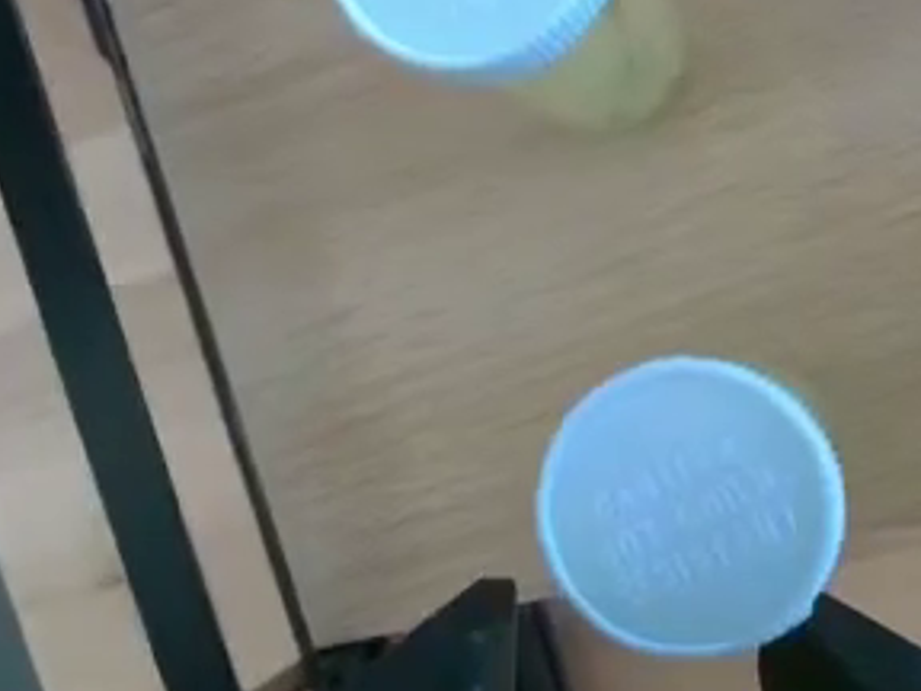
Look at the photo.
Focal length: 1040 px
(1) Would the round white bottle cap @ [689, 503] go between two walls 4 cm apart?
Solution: yes
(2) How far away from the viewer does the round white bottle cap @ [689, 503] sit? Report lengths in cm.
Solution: 8.2 cm
